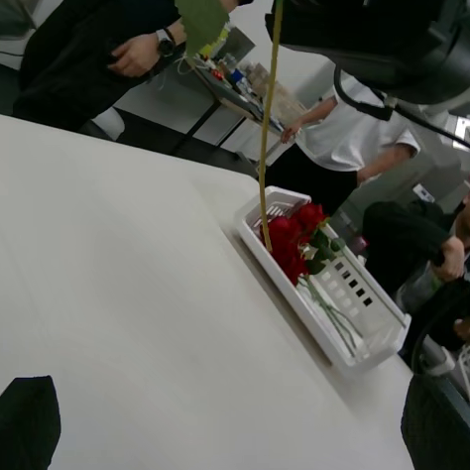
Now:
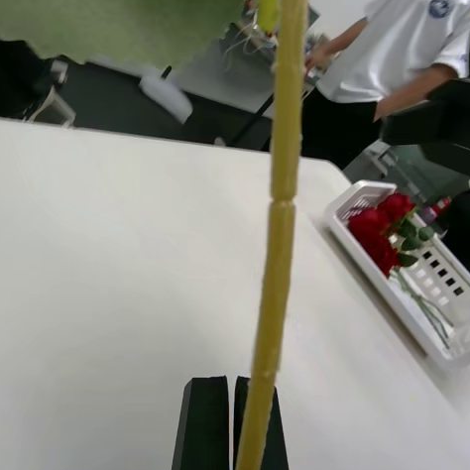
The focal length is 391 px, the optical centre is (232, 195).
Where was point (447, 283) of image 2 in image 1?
[357, 293]
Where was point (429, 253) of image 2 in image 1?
[341, 264]
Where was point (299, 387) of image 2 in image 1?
[175, 390]
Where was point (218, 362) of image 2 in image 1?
[71, 358]
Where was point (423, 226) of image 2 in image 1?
[336, 237]
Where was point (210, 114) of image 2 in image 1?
[144, 134]
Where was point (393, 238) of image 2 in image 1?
[306, 249]
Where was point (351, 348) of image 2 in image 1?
[246, 353]
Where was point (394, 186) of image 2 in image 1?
[307, 197]
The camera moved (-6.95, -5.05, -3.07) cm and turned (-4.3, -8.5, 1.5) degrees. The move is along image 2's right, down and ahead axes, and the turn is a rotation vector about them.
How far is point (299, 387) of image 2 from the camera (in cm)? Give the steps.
Match in image 1: (175, 390)
Lens distortion: small
Corrected for the turn = (175, 390) rotated by (4.3, 8.5, -1.5) degrees = (239, 354)
Shift in x = 239 - 299 = -60 px
Pixels from centre = 239 - 232 = 7 px
Depth = (focal length * move right - pixels from centre * move ahead) / shift = (391 * (-6.95) - 7 * (-3.07)) / (-60) = (-2717.45 - (-21.49)) / (-60) = -2695.96 / (-60) = 44.9 cm
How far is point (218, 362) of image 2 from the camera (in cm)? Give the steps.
Match in image 1: (71, 358)
Lens distortion: small
Corrected for the turn = (71, 358) rotated by (4.3, 8.5, -1.5) degrees = (142, 321)
Shift in x = 142 - 218 = -76 px
Pixels from centre = 142 - 232 = -90 px
Depth = (focal length * move right - pixels from centre * move ahead) / shift = (391 * (-6.95) - (-90) * (-3.07)) / (-76) = (-2717.45 - 276.3) / (-76) = -2993.75 / (-76) = 39.4 cm
